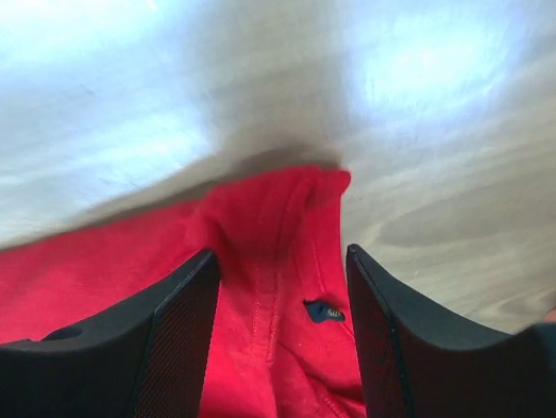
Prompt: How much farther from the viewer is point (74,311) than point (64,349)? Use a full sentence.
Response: The additional distance from the camera to point (74,311), beyond point (64,349), is 13.5 cm.

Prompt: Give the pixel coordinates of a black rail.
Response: I don't see the black rail anywhere in the frame.

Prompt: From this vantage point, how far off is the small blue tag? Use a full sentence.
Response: The small blue tag appears at a camera distance of 20.2 cm.

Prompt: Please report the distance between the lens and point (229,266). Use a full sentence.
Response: From the lens, point (229,266) is about 17.5 cm away.

